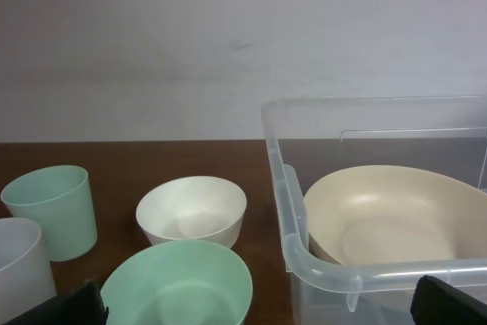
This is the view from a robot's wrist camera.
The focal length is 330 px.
Gripper's leading side when heading for the pale green cup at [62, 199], camera view: right or left?
Answer:
left
If the pale green cup is the target, is a rightward correction in the camera view the wrong move?
Answer:
yes
